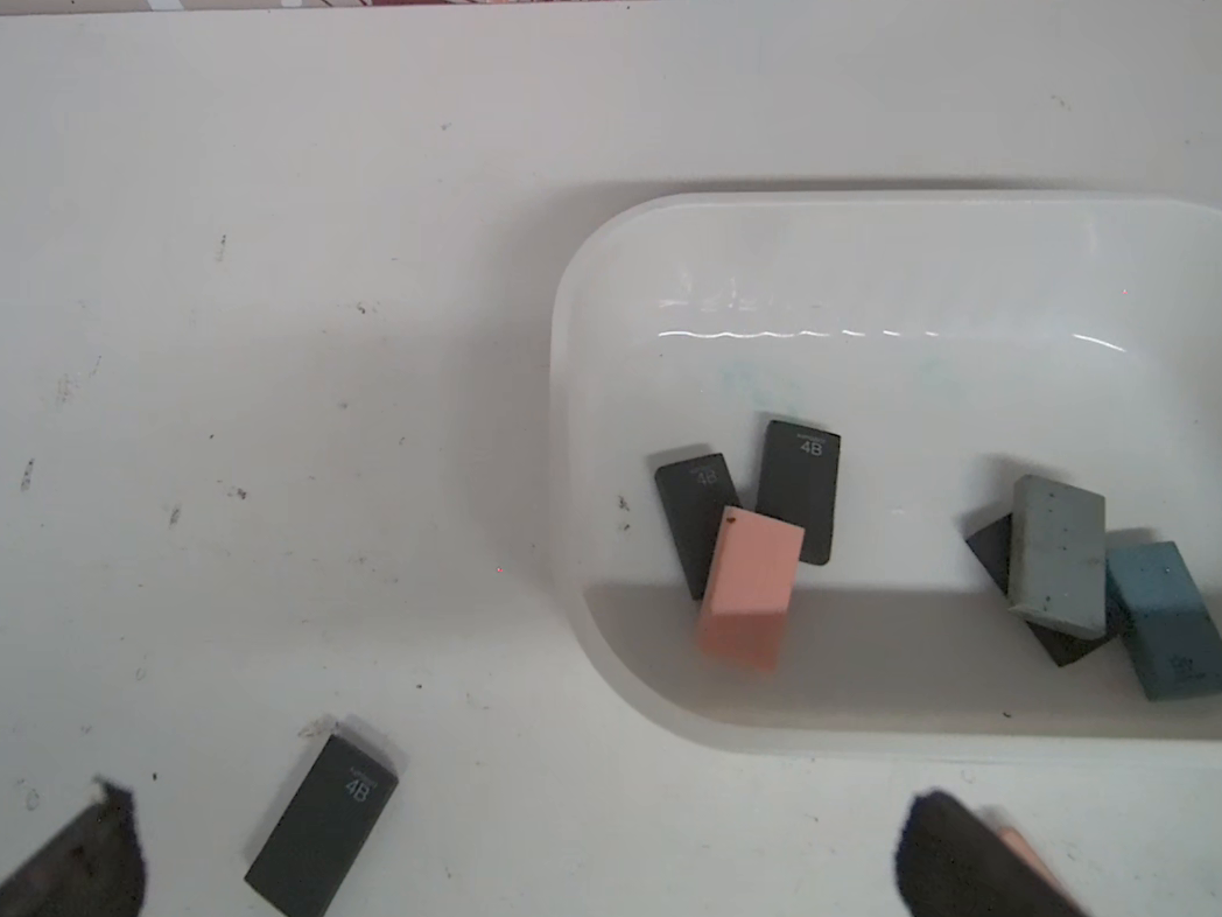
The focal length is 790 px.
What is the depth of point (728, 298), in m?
0.298
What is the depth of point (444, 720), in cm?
25.7
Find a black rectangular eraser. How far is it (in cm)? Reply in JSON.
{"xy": [297, 870], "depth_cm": 23.2}
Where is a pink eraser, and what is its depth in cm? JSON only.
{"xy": [757, 544], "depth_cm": 25.2}
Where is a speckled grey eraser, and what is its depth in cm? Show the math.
Position in the image: (1060, 515)
Edge pixels: (1057, 483), (1057, 630)
Apparent size = 630 - 483 = 147 px
Physical size ≈ 4.5 cm
Depth = focal length * physical size / apparent size = 790 * 4.5 / 147 = 24.2 cm
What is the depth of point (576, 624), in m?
0.205
